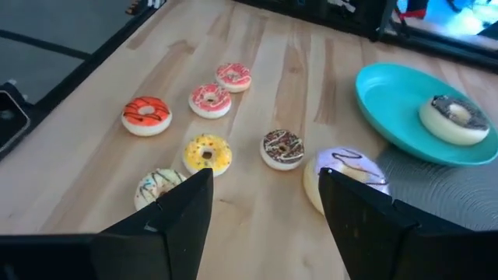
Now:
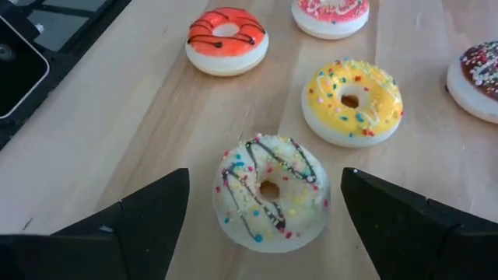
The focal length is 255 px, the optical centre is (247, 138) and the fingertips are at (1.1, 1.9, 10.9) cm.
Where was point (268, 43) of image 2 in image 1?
[171, 118]
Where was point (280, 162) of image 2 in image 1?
[168, 181]
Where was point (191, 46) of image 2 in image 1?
[124, 117]
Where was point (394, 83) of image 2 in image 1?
[227, 147]
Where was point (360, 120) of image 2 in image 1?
[206, 165]
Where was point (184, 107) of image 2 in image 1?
[117, 152]
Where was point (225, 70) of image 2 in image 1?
[143, 133]
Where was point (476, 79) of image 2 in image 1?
[266, 148]
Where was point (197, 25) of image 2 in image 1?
[129, 106]
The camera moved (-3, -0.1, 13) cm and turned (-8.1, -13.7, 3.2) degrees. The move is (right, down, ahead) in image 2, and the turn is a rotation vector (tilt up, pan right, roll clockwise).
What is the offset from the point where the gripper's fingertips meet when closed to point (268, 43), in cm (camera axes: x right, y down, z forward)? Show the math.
In image 1: (171, 118)
Lens distortion: small
Without the rotation = (171, 118) rotated by (8.1, 13.7, -3.2) degrees = (231, 85)
Shift in y = 85 - 43 = 42 px
Pixels from centre = 85 - 138 = -53 px
Depth = (focal length * move down - pixels from centre * move ahead) / shift = (255 * (-0.1) - (-53) * 13) / 42 = (-25.5 - (-689)) / 42 = 663.5 / 42 = 15.8 cm
Right of the camera = (x - centre x) * depth / focal length = (268 - 247) * 15.8 / 255 = 1.3 cm
Down from the camera = (y - centre y) * depth / focal length = (43 - 138) * 15.8 / 255 = -5.9 cm
Offset = (right, down, depth) - fingertips = (1.3, -5.9, 15.8) - (1.1, 1.9, 10.9) = (0.2, -7.8, 4.9) cm
Between the fingers? no
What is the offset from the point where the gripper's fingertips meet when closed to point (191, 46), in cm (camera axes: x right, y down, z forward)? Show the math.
In image 1: (124, 117)
Lens distortion: small
Without the rotation = (124, 117) rotated by (8.1, 13.7, -3.2) degrees = (189, 88)
Shift in y = 88 - 46 = 42 px
Pixels from centre = 88 - 138 = -50 px
Depth = (focal length * move down - pixels from centre * move ahead) / shift = (255 * (-0.1) - (-50) * 13) / 42 = (-25.5 - (-650)) / 42 = 624.5 / 42 = 14.9 cm
Right of the camera = (x - centre x) * depth / focal length = (191 - 247) * 14.9 / 255 = -3.3 cm
Down from the camera = (y - centre y) * depth / focal length = (46 - 138) * 14.9 / 255 = -5.4 cm
Offset = (right, down, depth) - fingertips = (-3.3, -5.4, 14.9) - (1.1, 1.9, 10.9) = (-4.4, -7.3, 4.0) cm
Between the fingers? no
